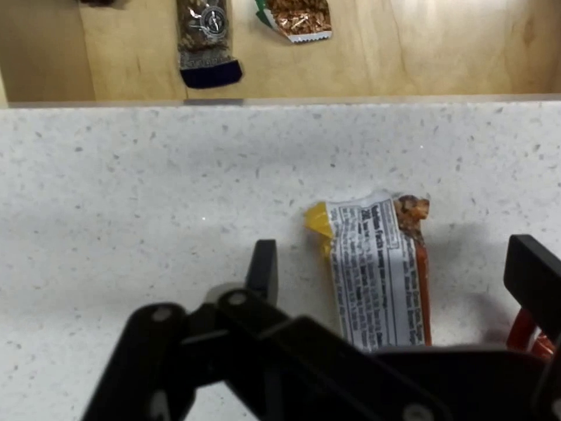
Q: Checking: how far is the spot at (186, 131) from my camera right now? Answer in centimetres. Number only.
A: 18.0
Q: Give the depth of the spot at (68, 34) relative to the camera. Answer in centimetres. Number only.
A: 29.8
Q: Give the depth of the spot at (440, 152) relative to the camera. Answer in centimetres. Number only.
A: 17.1
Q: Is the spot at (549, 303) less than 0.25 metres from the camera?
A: Yes.
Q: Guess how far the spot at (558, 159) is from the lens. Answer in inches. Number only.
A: 6.5
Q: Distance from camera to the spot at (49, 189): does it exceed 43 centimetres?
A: No.
